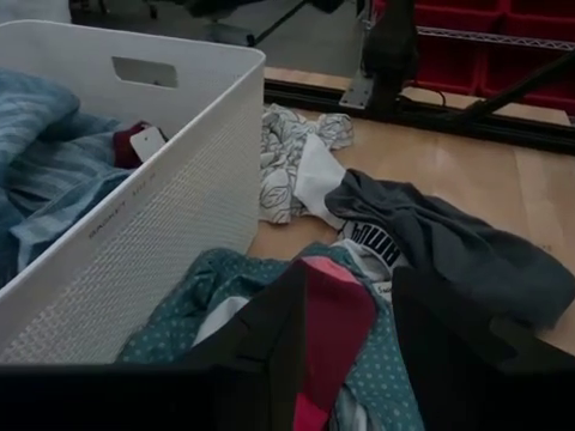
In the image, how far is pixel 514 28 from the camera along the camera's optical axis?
1927 mm

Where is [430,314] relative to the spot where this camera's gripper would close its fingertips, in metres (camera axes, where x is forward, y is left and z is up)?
(-0.031, -0.011, 0.000)

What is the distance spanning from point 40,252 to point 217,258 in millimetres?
145

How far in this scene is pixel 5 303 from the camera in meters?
0.162

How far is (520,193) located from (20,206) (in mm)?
617

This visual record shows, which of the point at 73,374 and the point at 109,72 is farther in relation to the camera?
the point at 109,72

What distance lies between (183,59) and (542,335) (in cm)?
46.5

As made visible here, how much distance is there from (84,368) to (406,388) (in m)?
0.246

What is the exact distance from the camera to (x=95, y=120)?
1.171 feet

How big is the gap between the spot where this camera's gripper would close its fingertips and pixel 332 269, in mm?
207

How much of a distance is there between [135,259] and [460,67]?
2.335m

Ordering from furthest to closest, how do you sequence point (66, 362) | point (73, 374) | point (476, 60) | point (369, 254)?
point (476, 60) → point (369, 254) → point (66, 362) → point (73, 374)

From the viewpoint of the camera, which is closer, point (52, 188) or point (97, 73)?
point (52, 188)

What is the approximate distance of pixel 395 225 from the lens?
1.332 feet

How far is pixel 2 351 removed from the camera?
170mm

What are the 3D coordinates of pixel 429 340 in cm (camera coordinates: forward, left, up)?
(8.0, -3.0, -2.7)

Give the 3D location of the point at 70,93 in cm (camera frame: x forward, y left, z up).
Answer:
(30.8, 16.5, 9.3)

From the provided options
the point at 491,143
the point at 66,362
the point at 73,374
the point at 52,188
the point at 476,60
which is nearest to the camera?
the point at 73,374

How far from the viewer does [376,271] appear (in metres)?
0.401

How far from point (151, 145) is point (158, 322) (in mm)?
154

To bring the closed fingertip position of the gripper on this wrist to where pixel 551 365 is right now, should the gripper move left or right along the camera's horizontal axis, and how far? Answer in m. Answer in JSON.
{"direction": "right", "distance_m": 0.022}

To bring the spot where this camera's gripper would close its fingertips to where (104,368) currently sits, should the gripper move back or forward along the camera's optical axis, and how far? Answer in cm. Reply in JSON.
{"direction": "back", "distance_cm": 7.1}

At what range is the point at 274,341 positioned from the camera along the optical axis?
2.56 inches

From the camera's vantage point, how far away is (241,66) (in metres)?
0.385

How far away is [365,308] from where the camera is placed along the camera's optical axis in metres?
0.291

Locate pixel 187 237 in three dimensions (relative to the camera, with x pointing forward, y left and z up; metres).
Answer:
(0.304, 0.076, -0.017)

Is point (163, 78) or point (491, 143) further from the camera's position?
point (491, 143)
